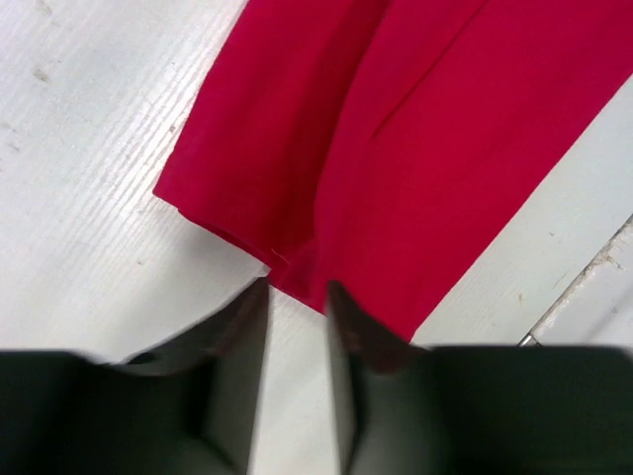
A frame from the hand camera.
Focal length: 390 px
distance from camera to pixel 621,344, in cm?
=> 29.3
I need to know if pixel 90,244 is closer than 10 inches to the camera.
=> Yes
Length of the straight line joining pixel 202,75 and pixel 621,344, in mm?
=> 349
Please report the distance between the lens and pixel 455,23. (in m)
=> 0.207
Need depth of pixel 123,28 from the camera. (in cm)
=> 18.3
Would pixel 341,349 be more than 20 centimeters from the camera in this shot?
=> No
